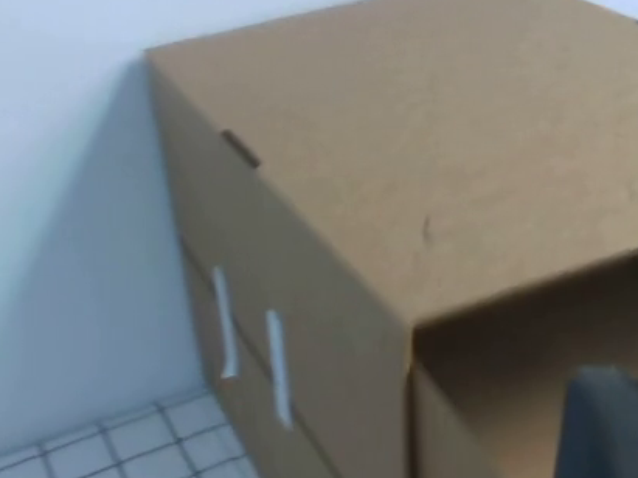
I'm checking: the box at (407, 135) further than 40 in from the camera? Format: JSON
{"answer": false}

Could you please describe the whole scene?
A large brown cardboard structure, with a flat top and an opening at the lower right, stands against a pale wall. Two whitish strips run across a seam on its left side, and a white surface with a dark grid of lines is visible at the lower left. A blurry dark object, possibly part of the gripper, sits at the right edge.

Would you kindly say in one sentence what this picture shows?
The picture shows a large brown cardboard box structure with an open front, set beside a pale wall and a white gridded surface.

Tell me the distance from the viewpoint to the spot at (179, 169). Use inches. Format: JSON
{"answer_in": 23.5}

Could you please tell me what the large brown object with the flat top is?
A cardboard box

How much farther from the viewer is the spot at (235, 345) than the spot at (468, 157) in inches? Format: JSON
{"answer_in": 6.2}

